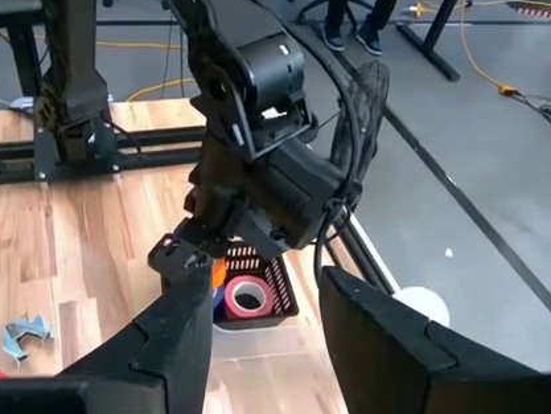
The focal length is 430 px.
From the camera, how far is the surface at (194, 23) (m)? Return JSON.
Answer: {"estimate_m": 0.31}
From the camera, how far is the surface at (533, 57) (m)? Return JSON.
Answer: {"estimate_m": 3.47}
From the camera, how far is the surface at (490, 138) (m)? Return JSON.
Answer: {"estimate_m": 2.58}
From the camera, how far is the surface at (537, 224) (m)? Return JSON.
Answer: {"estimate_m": 2.14}
